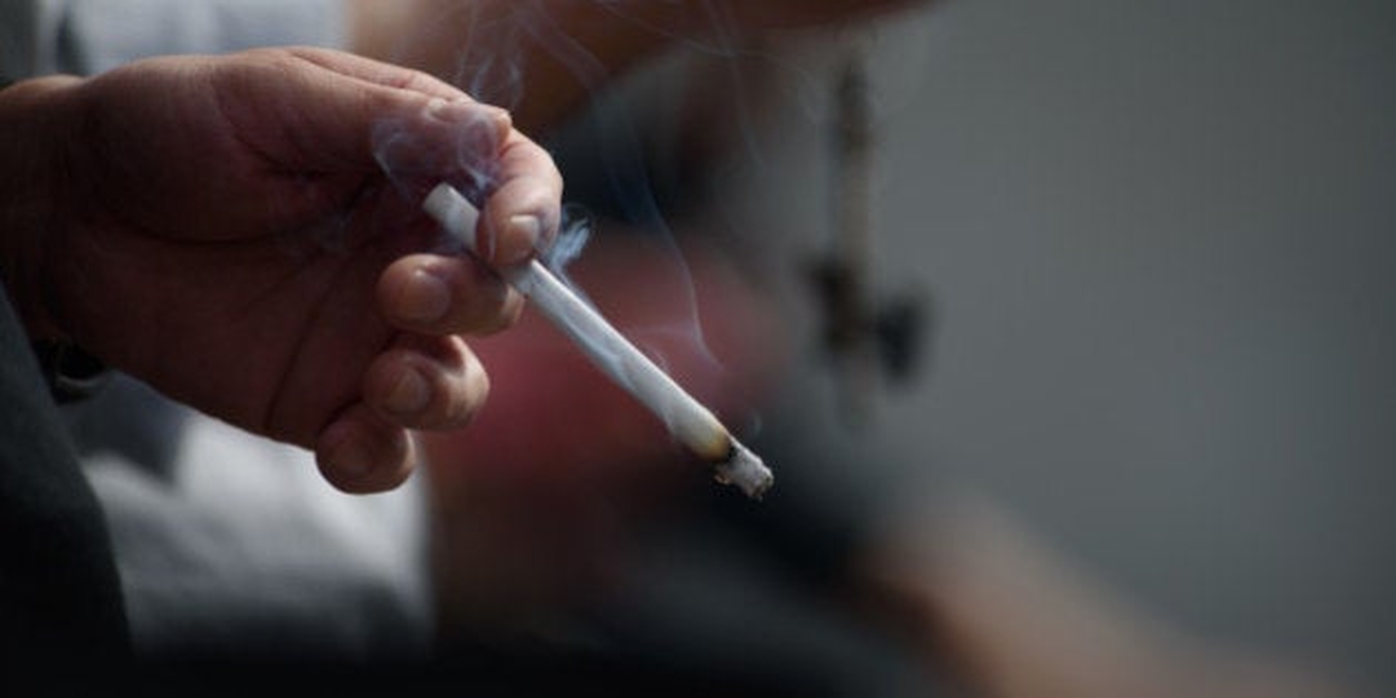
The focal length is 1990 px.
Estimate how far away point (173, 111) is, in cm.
37.8
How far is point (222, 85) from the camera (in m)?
0.374
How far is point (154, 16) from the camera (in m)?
0.490
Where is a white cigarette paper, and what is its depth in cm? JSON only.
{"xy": [614, 353], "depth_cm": 33.8}
